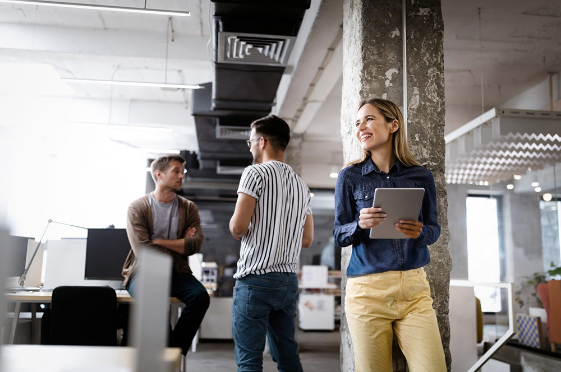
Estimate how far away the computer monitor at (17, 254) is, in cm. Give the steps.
Edges: (18, 236), (14, 277)
True size ≈ 36.1 cm
Size in pixels = sqrt((18 - 14)^2 + (277 - 236)^2) = 41 px
Focal length ≈ 470 px
Depth = focal length * true size / size in pixels = 470 * 36.1 / 41 = 413.8 cm
